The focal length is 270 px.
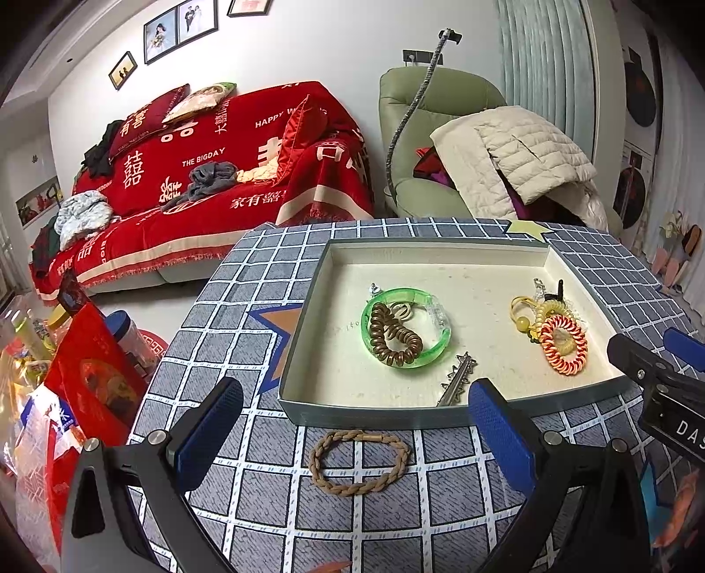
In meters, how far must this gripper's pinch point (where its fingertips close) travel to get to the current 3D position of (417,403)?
0.076

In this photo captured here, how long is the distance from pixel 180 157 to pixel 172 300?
0.884m

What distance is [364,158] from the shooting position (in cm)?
135.4

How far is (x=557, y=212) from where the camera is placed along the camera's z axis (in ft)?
1.943

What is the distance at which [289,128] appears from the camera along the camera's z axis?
0.909m

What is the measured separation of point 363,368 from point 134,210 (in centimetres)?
200.6

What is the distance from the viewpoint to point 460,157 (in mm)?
664

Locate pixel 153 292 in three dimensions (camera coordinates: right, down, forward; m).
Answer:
(-1.191, -0.057, 1.284)

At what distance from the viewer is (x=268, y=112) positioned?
1.190 meters

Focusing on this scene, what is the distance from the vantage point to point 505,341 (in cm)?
21.2

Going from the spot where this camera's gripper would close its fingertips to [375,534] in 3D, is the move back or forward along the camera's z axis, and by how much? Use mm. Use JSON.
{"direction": "back", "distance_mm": 18}

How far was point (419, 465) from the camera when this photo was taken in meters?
0.145

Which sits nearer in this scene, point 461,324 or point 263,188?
point 461,324

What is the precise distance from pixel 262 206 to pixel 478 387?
98.6cm

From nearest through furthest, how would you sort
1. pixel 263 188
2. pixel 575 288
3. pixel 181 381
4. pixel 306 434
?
pixel 306 434
pixel 181 381
pixel 575 288
pixel 263 188

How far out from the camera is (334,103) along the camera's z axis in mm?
1235

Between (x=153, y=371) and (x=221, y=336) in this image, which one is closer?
(x=221, y=336)

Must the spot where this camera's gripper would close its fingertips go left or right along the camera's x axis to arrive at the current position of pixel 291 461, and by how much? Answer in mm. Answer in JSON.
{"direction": "left", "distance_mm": 42}

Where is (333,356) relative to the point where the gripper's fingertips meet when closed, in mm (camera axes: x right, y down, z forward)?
(-18, 10, 88)

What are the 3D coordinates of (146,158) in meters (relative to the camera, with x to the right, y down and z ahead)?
(-1.395, -0.954, 1.218)

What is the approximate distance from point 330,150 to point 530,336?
2.658 feet

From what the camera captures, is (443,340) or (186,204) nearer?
(443,340)

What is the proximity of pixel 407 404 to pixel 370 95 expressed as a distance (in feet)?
5.587

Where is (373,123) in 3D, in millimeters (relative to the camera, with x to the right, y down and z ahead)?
(107, -1056, 1365)

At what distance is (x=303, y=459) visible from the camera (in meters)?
0.153

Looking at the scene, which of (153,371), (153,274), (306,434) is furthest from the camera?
(153,274)

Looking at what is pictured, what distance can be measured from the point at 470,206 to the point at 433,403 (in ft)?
1.893
